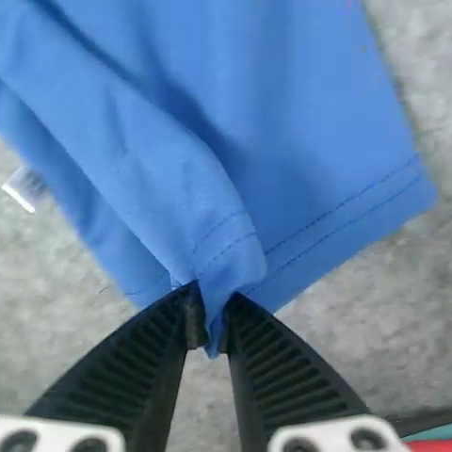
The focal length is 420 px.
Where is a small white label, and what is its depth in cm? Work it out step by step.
Pixel: (20, 193)
Endpoints: (12, 175), (40, 201)
Size in pixels = √((40 − 12)² + (201 − 175)²) = 38 px
Physical size ≈ 1.5 cm
Distance = focal length × physical size ÷ size in pixels = 420 × 1.5 ÷ 38 = 16.6 cm
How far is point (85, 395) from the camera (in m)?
0.08
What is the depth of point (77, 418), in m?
0.08
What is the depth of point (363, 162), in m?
0.16
